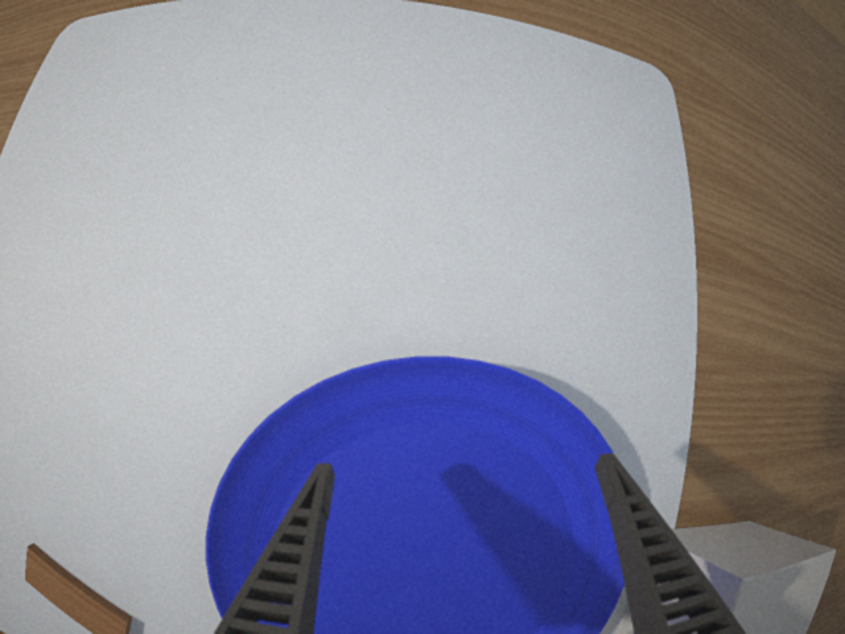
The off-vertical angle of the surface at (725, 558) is 0 degrees.
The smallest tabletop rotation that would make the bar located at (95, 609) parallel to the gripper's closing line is 24 degrees.
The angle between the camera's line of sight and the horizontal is 81 degrees.
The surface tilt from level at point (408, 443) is 0 degrees.
